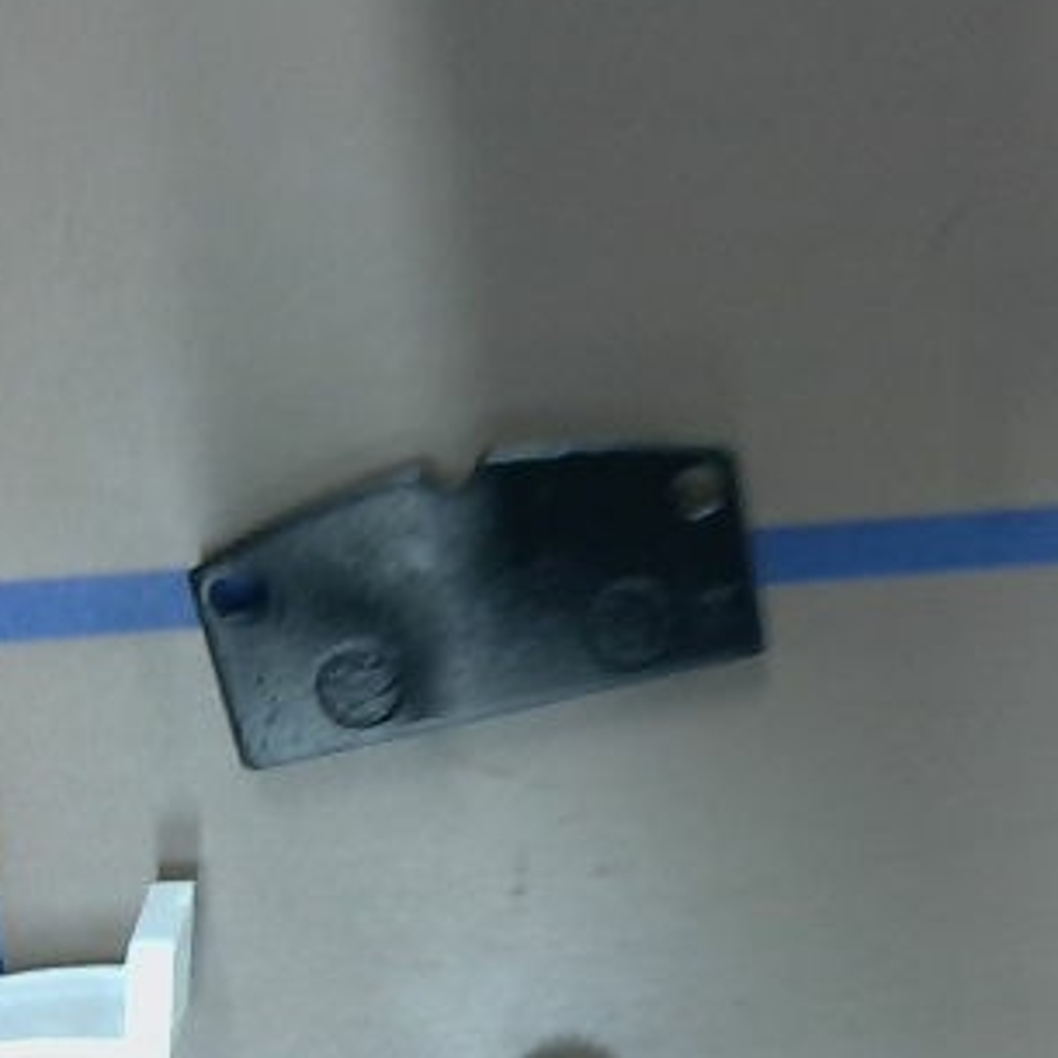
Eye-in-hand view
the flat black rectangular plate length estimate (centimeters) = 9
required jaw opening for the flat black rectangular plate (centimeters) = 4
